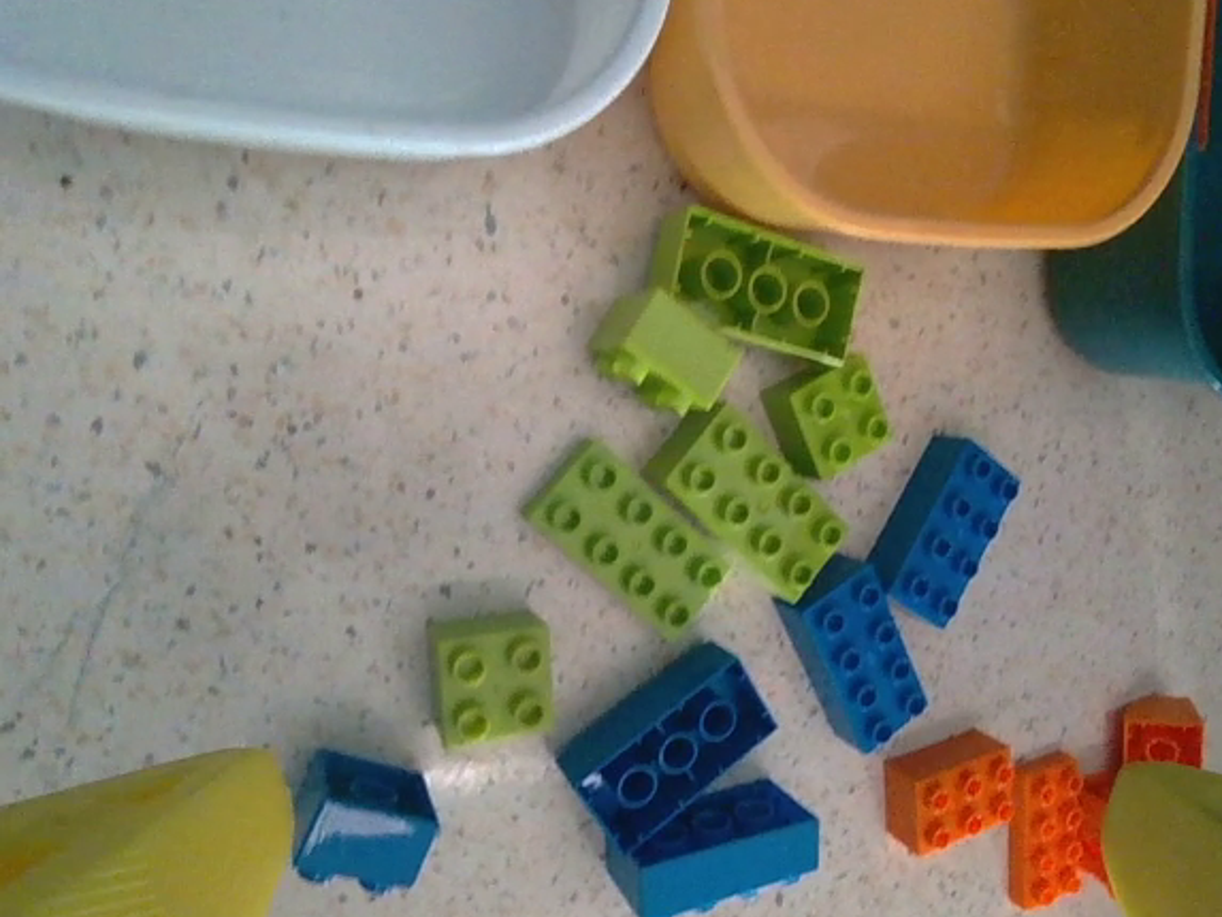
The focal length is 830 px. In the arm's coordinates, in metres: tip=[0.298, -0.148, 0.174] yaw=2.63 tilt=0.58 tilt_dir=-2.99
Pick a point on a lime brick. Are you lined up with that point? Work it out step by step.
Lime brick: at (713, 465)
Where the gripper would land: (434, 551)
Error right in the image ≈ 0.080 m
Error up in the image ≈ 0.023 m
Image right, in the arm's axes = (cos(yaw), sin(yaw)) = (cos(2.63), sin(2.63)) = (-0.872, 0.490)
Image up, in the arm's axes = (-sin(yaw), cos(yaw)) = (-0.490, -0.872)
Move = error right · image right + error up · image up = 0.080 · (-0.872, 0.490) + 0.023 · (-0.490, -0.872) = (-0.081, 0.019) m
Goal = tip + move = (0.298, -0.148) + (-0.081, 0.019) = (0.217, -0.129) m
Distance to move = √((-0.081)² + 0.019²) = 0.083 m
Lined up (within 0.02 m)? 0.083 ≥ 0.02, so no
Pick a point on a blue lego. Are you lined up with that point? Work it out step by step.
Blue lego: at (841, 625)
Where the gripper would land: (434, 551)
Error right in the image ≈ 0.127 m
Error up in the image ≈ -0.032 m
Image right, in the arm's axes = (cos(yaw), sin(yaw)) = (cos(2.63), sin(2.63)) = (-0.872, 0.490)
Image up, in the arm's axes = (-sin(yaw), cos(yaw)) = (-0.490, -0.872)
Move = error right · image right + error up · image up = 0.127 · (-0.872, 0.490) + (-0.032) · (-0.490, -0.872) = (-0.095, 0.090) m
Goal = tip + move = (0.298, -0.148) + (-0.095, 0.090) = (0.203, -0.058) m
Distance to move = √((-0.095)² + 0.090²) = 0.131 m
Lined up (within 0.02 m)? 0.131 ≥ 0.02, so no
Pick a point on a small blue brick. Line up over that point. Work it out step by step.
Small blue brick: at (651, 753)
Where the gripper would land: (434, 551)
Error right in the image ≈ 0.060 m
Error up in the image ≈ -0.065 m
Image right, in the arm's axes = (cos(yaw), sin(yaw)) = (cos(2.63), sin(2.63)) = (-0.872, 0.490)
Image up, in the arm's axes = (-sin(yaw), cos(yaw)) = (-0.490, -0.872)
Move = error right · image right + error up · image up = 0.060 · (-0.872, 0.490) + (-0.065) · (-0.490, -0.872) = (-0.020, 0.086) m
Goal = tip + move = (0.298, -0.148) + (-0.020, 0.086) = (0.278, -0.062) m
Distance to move = √((-0.020)² + 0.086²) = 0.088 m
Lined up before the move (within 0.02 m)? 0.088 ≥ 0.02, so no
